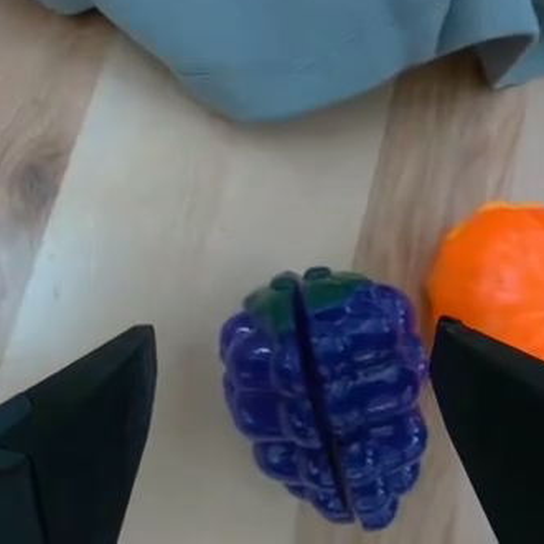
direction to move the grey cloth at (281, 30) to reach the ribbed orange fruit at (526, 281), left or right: right
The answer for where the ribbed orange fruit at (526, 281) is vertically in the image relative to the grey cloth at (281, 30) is down.
